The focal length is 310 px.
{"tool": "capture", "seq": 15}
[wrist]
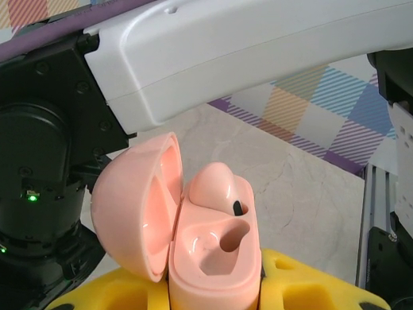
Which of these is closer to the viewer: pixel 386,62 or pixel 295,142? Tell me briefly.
Pixel 386,62 is nearer.
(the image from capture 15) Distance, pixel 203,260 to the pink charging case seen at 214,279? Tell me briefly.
1.0 centimetres or so.
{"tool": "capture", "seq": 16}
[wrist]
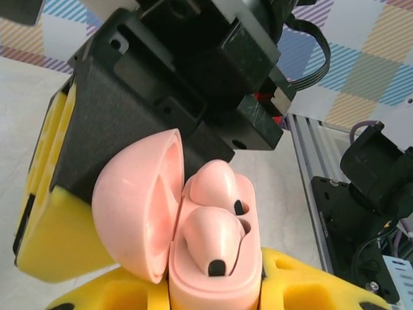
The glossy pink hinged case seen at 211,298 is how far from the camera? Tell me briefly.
Its depth is about 5.8 centimetres.
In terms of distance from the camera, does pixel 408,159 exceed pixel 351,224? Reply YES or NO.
NO
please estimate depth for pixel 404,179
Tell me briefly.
Around 31.6 centimetres.
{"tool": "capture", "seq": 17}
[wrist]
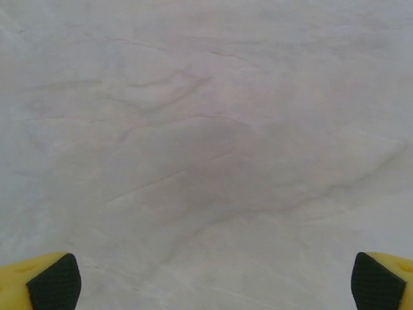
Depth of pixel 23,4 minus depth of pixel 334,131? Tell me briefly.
Around 11.1 centimetres deeper.
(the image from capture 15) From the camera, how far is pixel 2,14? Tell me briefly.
58.1 centimetres from the camera.
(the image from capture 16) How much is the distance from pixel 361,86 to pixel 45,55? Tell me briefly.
Looks like 65.7 centimetres.
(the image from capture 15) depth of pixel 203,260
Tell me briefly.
7.0 centimetres, roughly.
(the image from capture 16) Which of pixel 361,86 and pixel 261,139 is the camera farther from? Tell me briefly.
pixel 361,86
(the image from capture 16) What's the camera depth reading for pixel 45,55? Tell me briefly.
Roughly 65.3 centimetres from the viewpoint.
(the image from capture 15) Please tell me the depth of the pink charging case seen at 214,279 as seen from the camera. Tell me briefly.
Roughly 6.1 centimetres from the viewpoint.
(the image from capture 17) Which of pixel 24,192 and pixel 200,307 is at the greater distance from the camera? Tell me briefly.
Looks like pixel 24,192.
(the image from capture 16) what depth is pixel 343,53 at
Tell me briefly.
About 59.1 centimetres from the camera.
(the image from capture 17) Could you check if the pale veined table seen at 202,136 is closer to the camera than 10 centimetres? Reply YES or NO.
NO
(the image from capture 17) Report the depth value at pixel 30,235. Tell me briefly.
Somewhere near 23.3 centimetres.
